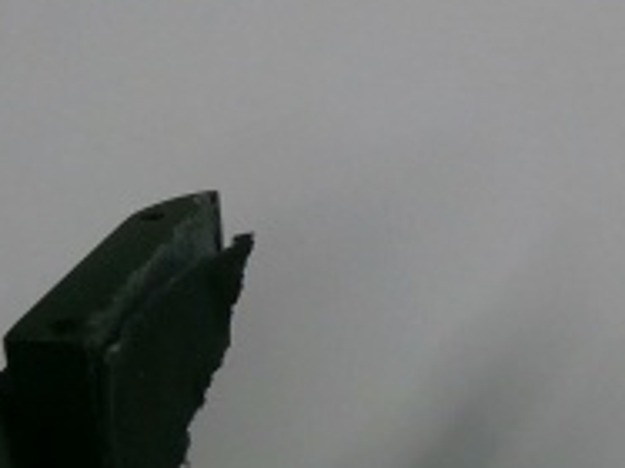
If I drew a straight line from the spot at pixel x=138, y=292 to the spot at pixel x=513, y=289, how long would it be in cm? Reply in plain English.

The 3D distance between the spot at pixel x=138, y=292 and the spot at pixel x=513, y=289 comes to 12.8 centimeters.

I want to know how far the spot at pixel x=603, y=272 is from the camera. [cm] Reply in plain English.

The depth at the spot at pixel x=603, y=272 is 18.8 centimeters.

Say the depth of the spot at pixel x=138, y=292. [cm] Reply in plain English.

The spot at pixel x=138, y=292 is at a depth of 7.9 centimeters.

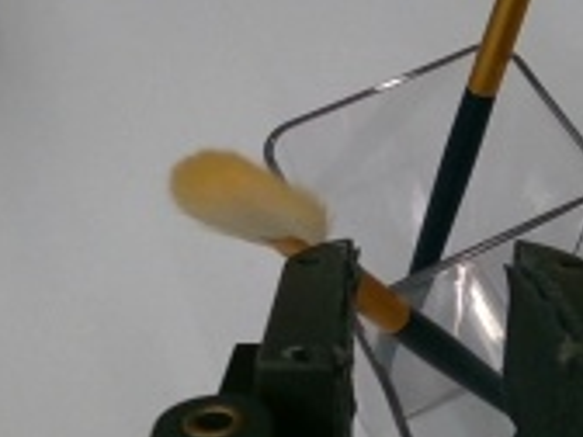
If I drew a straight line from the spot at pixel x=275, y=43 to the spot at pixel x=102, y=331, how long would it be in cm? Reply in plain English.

The 3D distance between the spot at pixel x=275, y=43 and the spot at pixel x=102, y=331 comes to 13.7 centimeters.

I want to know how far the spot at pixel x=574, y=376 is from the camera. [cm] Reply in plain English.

The depth at the spot at pixel x=574, y=376 is 7.2 centimeters.

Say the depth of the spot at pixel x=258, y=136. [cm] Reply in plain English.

The spot at pixel x=258, y=136 is at a depth of 29.3 centimeters.

